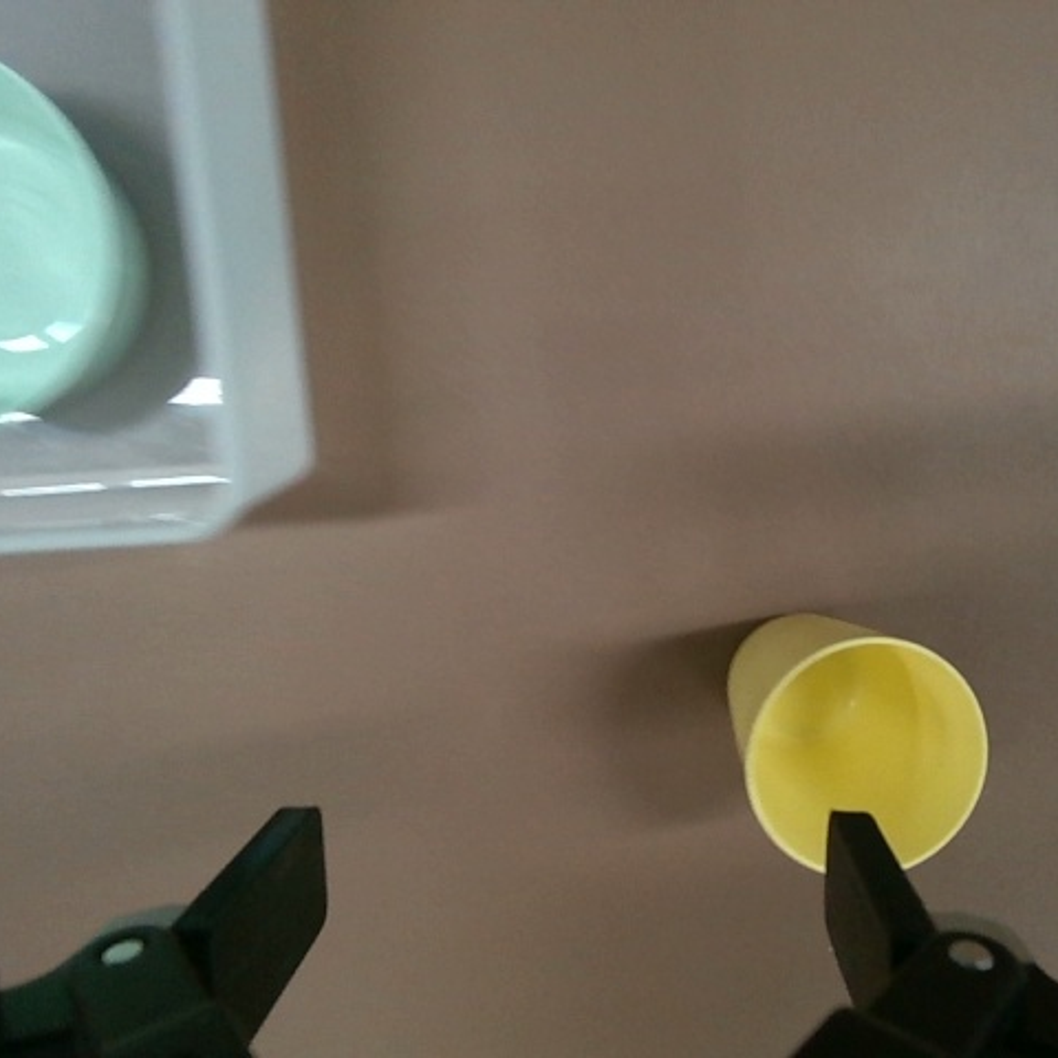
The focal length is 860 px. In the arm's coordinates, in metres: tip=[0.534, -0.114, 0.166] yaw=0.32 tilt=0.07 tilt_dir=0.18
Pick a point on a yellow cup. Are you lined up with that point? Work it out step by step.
Yellow cup: pixel (854, 717)
Spot straight below the gripper: (574, 653)
Offset right in the picture ≈ 0.112 m
Offset up in the picture ≈ -0.029 m
Picture right, in the arm's axes = (cos(yaw), sin(yaw)) = (cos(0.32), sin(0.32)) = (0.949, 0.315)
Picture up, in the arm's axes = (-sin(yaw), cos(yaw)) = (-0.315, 0.949)
Move = offset right × picture right + offset up × picture up = 0.112 × (0.949, 0.315) + (-0.029) × (-0.315, 0.949) = (0.115, 0.008) m
Target = tip + move = (0.534, -0.114) + (0.115, 0.008) = (0.649, -0.106) m
Length of the move = √(0.115² + 0.008²) = 0.115 m
Lined up (within 0.02 m)? 0.115 ≥ 0.02, so no
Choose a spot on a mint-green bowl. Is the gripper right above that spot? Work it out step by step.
Mint-green bowl: pixel (31, 254)
Spot straight below the gripper: (574, 653)
Offset right in the picture ≈ -0.192 m
Offset up in the picture ≈ 0.153 m
Picture right, in the arm's axes = (cos(yaw), sin(yaw)) = (cos(0.32), sin(0.32)) = (0.949, 0.315)
Picture up, in the arm's axes = (-sin(yaw), cos(yaw)) = (-0.315, 0.949)
Move = offset right × picture right + offset up × picture up = -0.192 × (0.949, 0.315) + 0.153 × (-0.315, 0.949) = (-0.230, 0.085) m
Target = tip + move = (0.534, -0.114) + (-0.230, 0.085) = (0.304, -0.029) m
Length of the move = √((-0.230)² + 0.085²) = 0.245 m
Lined up (within 0.02 m)? 0.245 ≥ 0.02, so no
